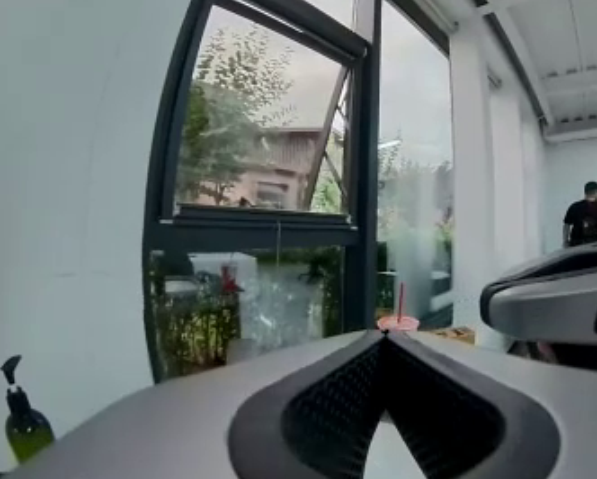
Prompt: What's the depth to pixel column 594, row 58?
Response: approximately 1308 millimetres

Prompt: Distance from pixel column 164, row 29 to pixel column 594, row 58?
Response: approximately 3638 millimetres

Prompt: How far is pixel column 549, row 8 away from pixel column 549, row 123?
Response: approximately 2256 millimetres

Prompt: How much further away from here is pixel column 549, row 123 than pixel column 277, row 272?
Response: approximately 1467 millimetres

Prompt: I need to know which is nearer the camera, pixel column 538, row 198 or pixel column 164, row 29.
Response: pixel column 164, row 29

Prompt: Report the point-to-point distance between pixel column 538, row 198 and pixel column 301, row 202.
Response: approximately 3158 millimetres

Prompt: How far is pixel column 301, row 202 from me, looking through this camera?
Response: approximately 1033 millimetres

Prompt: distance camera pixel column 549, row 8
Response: approximately 1042 millimetres

